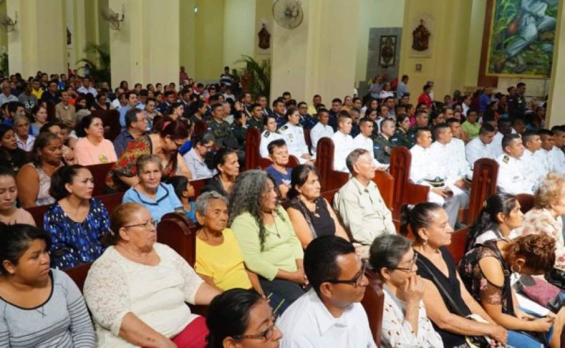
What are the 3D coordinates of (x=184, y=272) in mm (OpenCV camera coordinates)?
(-493, 498, 2777)

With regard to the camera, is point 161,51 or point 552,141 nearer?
point 552,141

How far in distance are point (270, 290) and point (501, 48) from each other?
13643 millimetres

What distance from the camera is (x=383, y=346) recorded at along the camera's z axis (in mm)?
2621

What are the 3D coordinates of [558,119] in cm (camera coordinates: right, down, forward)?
(438, -86, 873)

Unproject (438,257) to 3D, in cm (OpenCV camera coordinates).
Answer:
(89, 48, 314)

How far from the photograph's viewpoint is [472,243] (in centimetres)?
367

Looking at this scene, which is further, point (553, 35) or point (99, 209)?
point (553, 35)

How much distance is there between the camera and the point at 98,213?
3.38 meters

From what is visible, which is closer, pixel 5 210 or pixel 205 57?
pixel 5 210

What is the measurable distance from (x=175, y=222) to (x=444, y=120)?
22.4 ft

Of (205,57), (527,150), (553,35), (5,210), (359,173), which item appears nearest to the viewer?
(5,210)

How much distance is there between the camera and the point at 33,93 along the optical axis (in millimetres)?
11320

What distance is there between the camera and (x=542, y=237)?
10.5 feet

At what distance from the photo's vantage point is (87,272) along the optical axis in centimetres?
258

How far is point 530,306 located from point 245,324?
7.70 ft

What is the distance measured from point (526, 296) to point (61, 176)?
3038 millimetres

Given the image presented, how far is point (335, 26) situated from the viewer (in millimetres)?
10523

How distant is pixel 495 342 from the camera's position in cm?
285

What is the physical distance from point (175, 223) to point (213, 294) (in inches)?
16.7

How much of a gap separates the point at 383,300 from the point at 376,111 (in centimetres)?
809

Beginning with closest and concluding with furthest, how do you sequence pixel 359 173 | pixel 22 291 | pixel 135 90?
pixel 22 291 → pixel 359 173 → pixel 135 90

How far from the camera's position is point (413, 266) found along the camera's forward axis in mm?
2699
